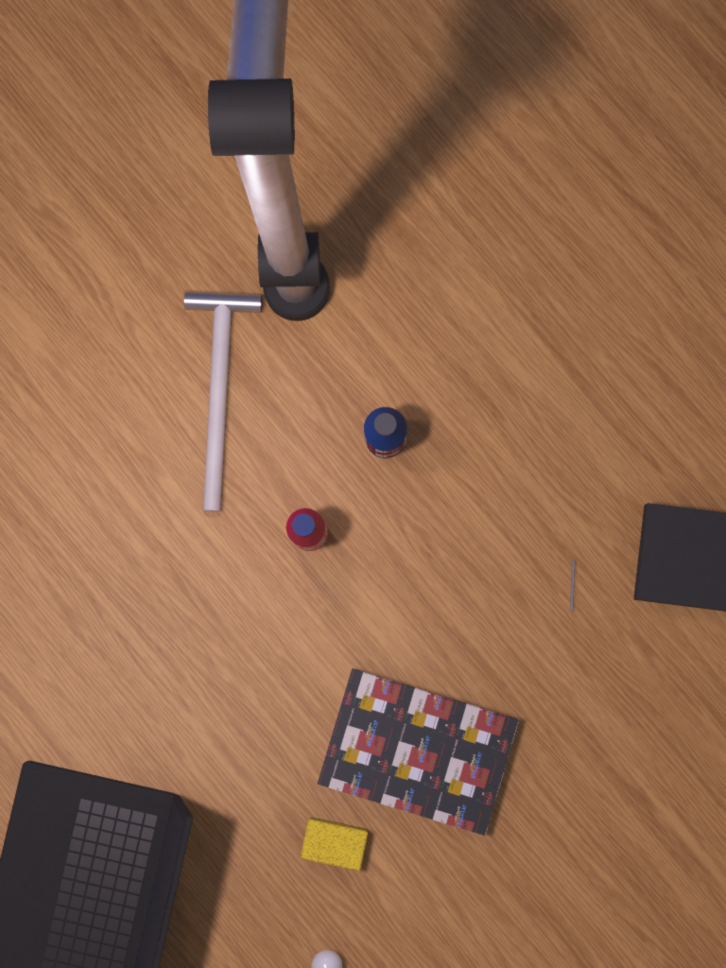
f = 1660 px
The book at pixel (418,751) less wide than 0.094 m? No.
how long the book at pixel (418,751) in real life About 0.24 m.
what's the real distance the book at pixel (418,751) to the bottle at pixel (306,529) About 0.36 m.
